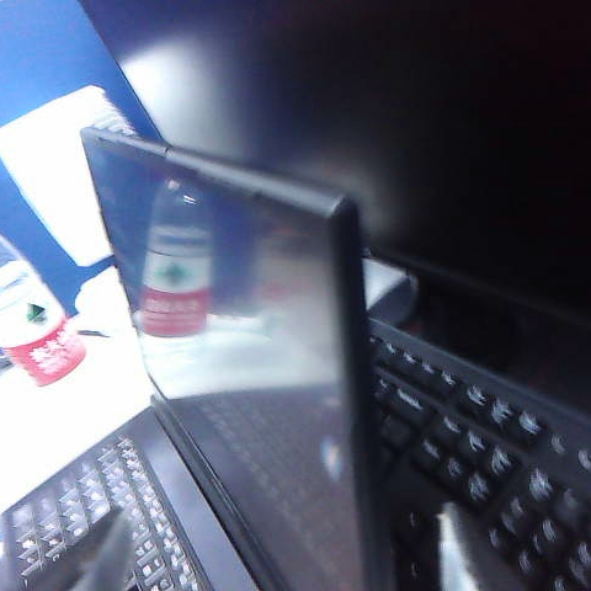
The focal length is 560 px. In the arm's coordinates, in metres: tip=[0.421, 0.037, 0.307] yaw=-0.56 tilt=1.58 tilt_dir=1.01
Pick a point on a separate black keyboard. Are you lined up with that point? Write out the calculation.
Separate black keyboard: pixel (516, 457)
Where the gripper would land if lowered vertically: below the image
Gap right in the image ≈ 0.050 m
Gap up in the image ≈ 0.150 m
Image right, in the arm's axes = (cos(yaw), sin(yaw)) = (cos(-0.56), sin(-0.56)) = (0.847, -0.531)
Image up, in the arm's axes = (-sin(yaw), cos(yaw)) = (0.531, 0.847)
Move = gap right × image right + gap up × image up = 0.050 × (0.847, -0.531) + 0.150 × (0.531, 0.847) = (0.122, 0.100) m
Target = tip + move = (0.421, 0.037) + (0.122, 0.100) = (0.543, 0.137) m
Distance to move = √(0.122² + 0.100²) = 0.158 m
Lined up (within 0.02 m)? 0.158 ≥ 0.02, so no
